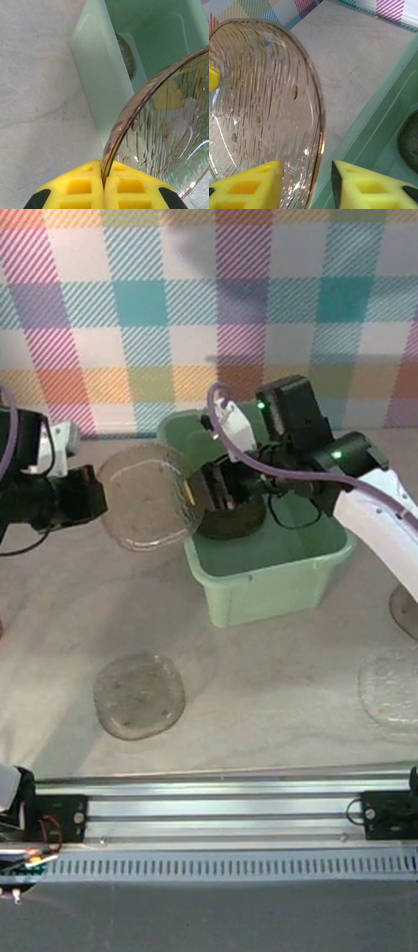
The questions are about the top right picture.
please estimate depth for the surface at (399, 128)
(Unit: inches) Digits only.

13.8

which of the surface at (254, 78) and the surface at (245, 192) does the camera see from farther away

surface at (254, 78)

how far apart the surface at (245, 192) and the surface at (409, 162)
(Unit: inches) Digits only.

12.7

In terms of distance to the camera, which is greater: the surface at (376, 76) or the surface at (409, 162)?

surface at (376, 76)

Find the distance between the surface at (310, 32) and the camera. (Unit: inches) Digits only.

23.1

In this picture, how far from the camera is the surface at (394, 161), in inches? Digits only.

13.3

